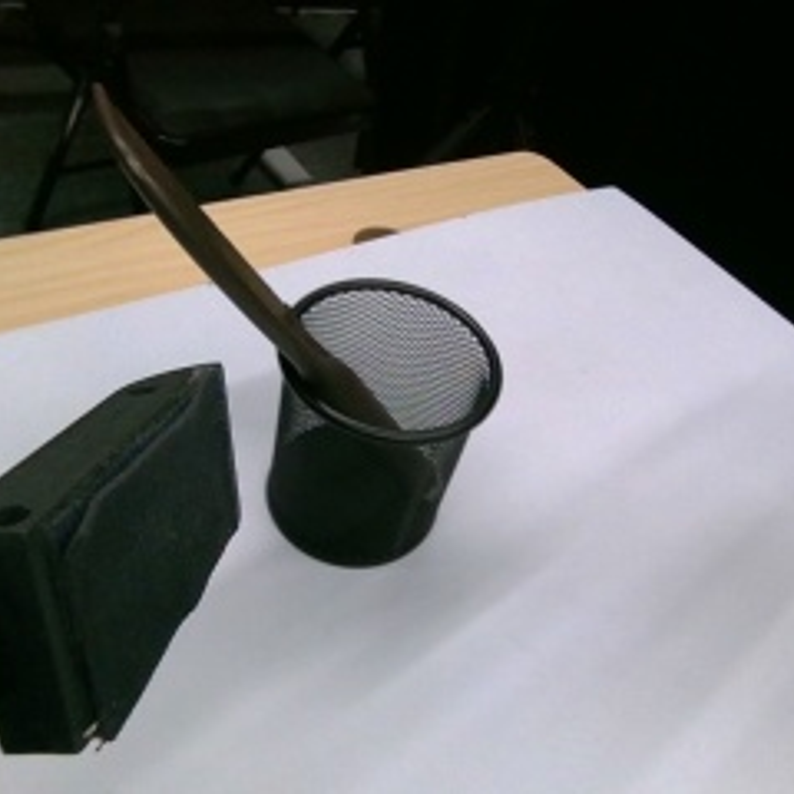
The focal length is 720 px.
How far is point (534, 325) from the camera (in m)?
0.489
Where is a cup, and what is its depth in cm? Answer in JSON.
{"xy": [358, 478], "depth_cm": 28.1}
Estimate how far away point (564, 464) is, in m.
0.410
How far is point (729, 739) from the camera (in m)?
0.325
